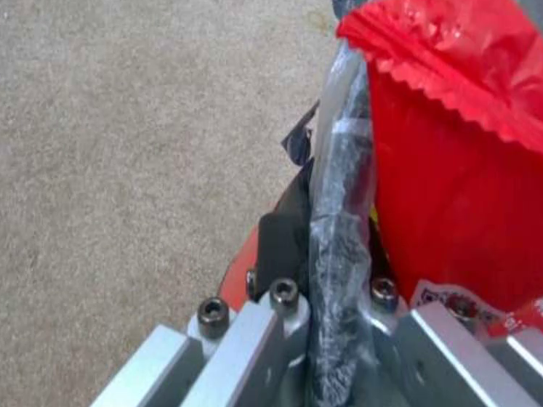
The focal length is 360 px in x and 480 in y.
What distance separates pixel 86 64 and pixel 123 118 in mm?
81

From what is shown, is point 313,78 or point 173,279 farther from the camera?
point 313,78

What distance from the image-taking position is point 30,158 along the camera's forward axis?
40.8 cm

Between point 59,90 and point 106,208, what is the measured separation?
0.463ft

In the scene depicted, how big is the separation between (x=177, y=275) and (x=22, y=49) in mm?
302

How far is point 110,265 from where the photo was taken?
0.387 m

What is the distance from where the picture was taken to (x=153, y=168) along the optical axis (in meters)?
0.443

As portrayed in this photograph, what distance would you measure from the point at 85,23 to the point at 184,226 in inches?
10.67

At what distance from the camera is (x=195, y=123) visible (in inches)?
19.13

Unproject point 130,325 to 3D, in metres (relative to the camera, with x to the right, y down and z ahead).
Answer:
(-0.146, 0.095, 0.371)

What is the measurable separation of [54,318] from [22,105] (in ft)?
0.680

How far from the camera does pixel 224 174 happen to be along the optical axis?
469mm

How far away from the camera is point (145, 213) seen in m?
0.419

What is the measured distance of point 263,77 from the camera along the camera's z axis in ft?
1.828

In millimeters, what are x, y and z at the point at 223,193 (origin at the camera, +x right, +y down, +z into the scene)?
(-61, -10, 457)

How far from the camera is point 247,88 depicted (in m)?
0.538

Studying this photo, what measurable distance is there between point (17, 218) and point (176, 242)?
0.165 meters

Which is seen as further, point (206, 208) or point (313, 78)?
point (313, 78)

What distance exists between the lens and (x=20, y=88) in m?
0.438

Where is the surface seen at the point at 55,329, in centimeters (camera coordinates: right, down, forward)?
(-21.2, 9.3, 35.2)
